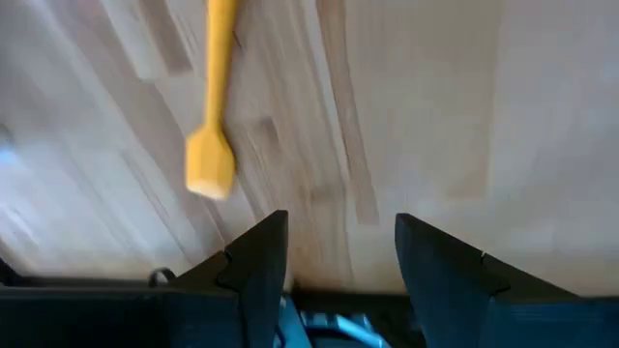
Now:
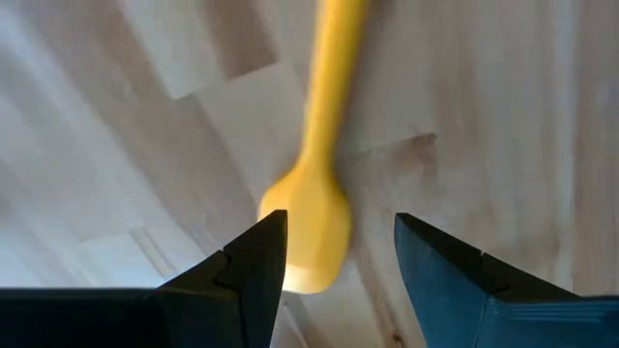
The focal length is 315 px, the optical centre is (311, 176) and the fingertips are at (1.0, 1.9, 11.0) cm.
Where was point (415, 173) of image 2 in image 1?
[265, 138]
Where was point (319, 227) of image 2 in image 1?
[214, 158]
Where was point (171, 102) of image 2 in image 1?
[140, 82]
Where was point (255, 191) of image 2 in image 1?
[184, 134]
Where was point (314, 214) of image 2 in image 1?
[211, 151]
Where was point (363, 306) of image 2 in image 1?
[248, 212]
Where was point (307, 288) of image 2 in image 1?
[215, 194]
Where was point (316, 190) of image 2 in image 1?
[211, 138]
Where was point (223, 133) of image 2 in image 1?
[167, 102]
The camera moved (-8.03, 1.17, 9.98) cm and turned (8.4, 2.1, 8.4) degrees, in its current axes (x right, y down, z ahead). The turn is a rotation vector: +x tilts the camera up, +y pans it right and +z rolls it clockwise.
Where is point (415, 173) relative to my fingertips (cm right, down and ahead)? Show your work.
Same point in image 1: (265, 138)
Lens distortion: small
Corrected for the turn = (265, 138) rotated by (-8.4, -2.1, -8.4) degrees = (252, 192)
Disparity in x = 252 − 415 = -163 px
Pixels from centre = 252 − 311 = -59 px
Depth = (focal length × move right − pixels from centre × move ahead) / disparity = (315 × (-8.03) − (-59) × 9.98) / (-163) = (-2529.45 − (-588.82)) / (-163) = -1940.63 / (-163) = 11.9 cm
Right of the camera = (x − centre x) × depth / focal length = (415 − 311) × 11.9 / 315 = 3.9 cm
Down from the camera = (y − centre y) × depth / focal length = (173 − 176) × 11.9 / 315 = -0.1 cm
From the fingertips = (right, down, depth) − fingertips = (3.9, -0.1, 11.9) − (1.0, 1.9, 11.0) = (2.9, -2.0, 0.9) cm
Would closing now pinch that exact spot? no
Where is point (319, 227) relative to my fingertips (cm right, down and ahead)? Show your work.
Same point in image 1: (214, 158)
Lens distortion: small
Corrected for the turn = (214, 158) rotated by (-8.4, -2.1, -8.4) degrees = (202, 220)
Disparity in x = 202 − 319 = -117 px
Pixels from centre = 202 − 311 = -109 px
Depth = (focal length × move right − pixels from centre × move ahead) / disparity = (315 × (-8.03) − (-109) × 9.98) / (-117) = (-2529.45 − (-1087.82)) / (-117) = -1441.63 / (-117) = 12.3 cm
Right of the camera = (x − centre x) × depth / focal length = (319 − 311) × 12.3 / 315 = 0.3 cm
Down from the camera = (y − centre y) × depth / focal length = (227 − 176) × 12.3 / 315 = 2.0 cm
From the fingertips = (right, down, depth) − fingertips = (0.3, 2.0, 12.3) − (1.0, 1.9, 11.0) = (-0.7, 0.1, 1.3) cm
Would closing now pinch that exact spot? maybe
